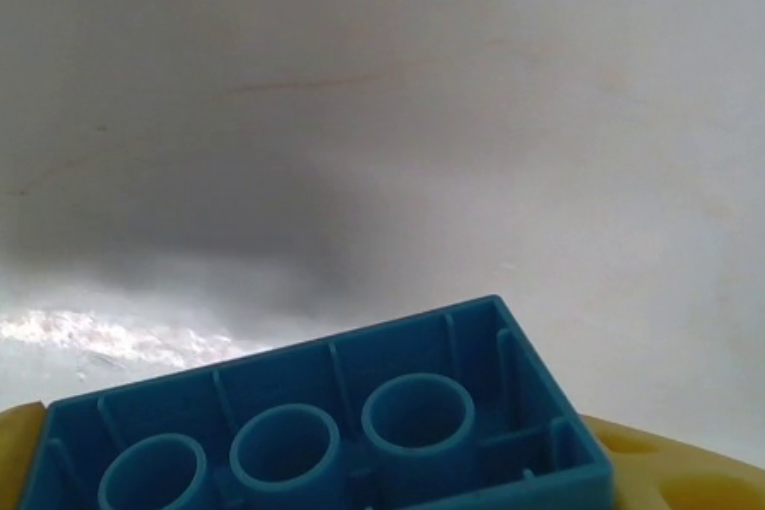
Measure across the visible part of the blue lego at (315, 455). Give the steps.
True size ≈ 6.7 cm
Edge pixels: (36, 455), (603, 455)
Size in pixels = 603 − 36 = 567 px
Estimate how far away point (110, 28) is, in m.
0.110
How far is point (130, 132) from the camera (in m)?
0.116
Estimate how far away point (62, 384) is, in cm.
12.8
